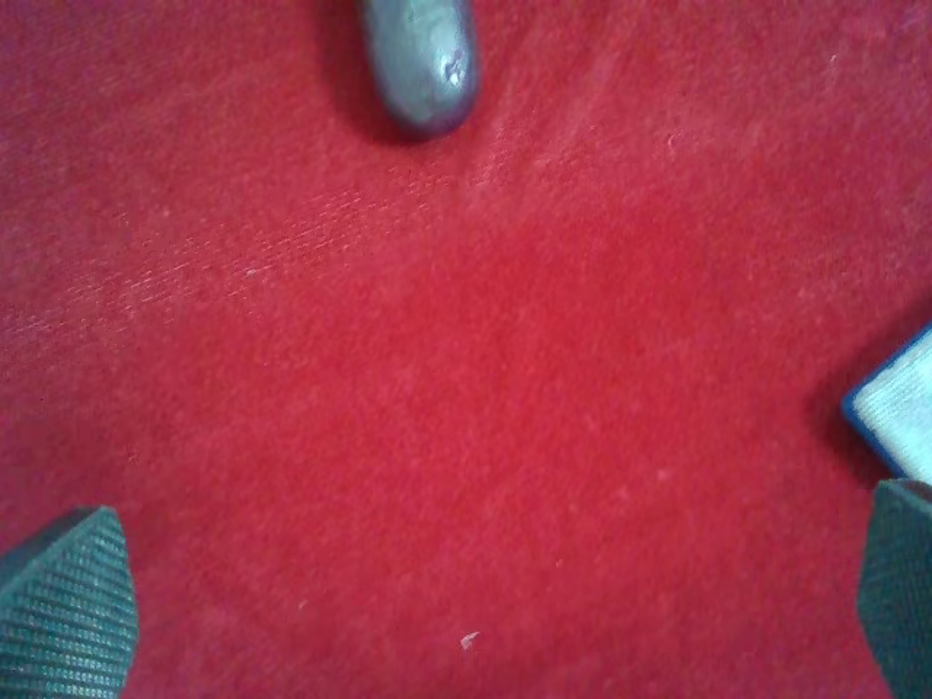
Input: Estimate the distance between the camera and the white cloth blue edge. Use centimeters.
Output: 34.8
